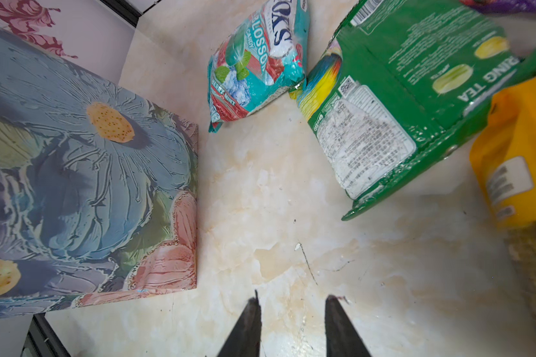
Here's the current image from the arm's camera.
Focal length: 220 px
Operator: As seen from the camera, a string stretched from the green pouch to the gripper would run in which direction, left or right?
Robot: left
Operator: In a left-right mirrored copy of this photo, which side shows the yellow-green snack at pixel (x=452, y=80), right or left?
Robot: left
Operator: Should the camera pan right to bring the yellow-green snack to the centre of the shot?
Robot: yes
